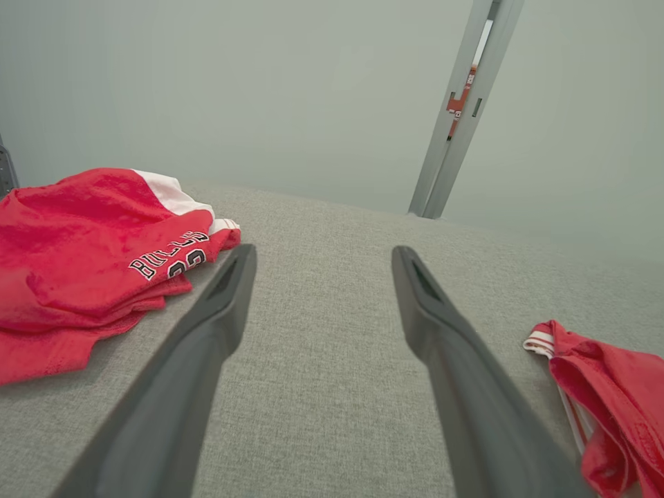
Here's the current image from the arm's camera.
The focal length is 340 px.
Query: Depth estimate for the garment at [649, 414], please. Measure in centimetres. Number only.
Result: 19.2
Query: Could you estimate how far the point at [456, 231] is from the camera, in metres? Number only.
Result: 0.435
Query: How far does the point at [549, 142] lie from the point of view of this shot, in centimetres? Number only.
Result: 68.0
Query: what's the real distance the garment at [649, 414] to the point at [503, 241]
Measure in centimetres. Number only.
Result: 26.8
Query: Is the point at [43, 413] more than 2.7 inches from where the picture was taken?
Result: Yes
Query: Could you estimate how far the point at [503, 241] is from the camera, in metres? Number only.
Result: 0.436
